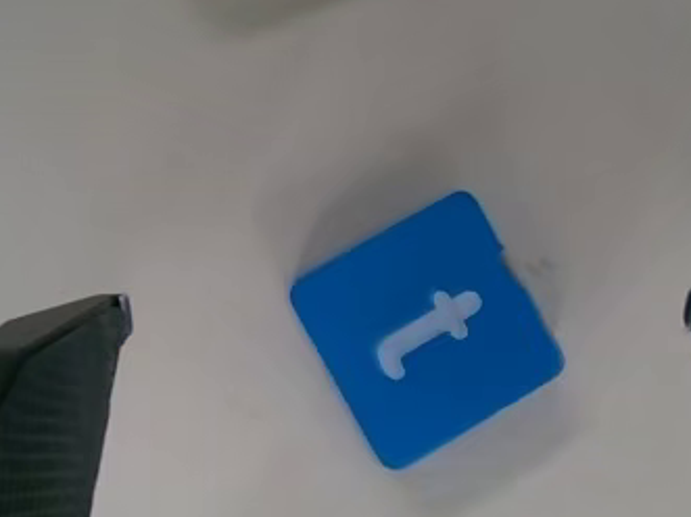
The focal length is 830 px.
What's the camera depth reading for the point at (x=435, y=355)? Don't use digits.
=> five inches
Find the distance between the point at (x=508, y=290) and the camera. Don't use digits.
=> five inches
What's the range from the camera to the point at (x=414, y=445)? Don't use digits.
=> five inches
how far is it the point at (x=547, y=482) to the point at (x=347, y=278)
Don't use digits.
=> two inches
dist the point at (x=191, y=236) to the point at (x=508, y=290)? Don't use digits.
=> two inches
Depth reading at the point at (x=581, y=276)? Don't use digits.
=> five inches
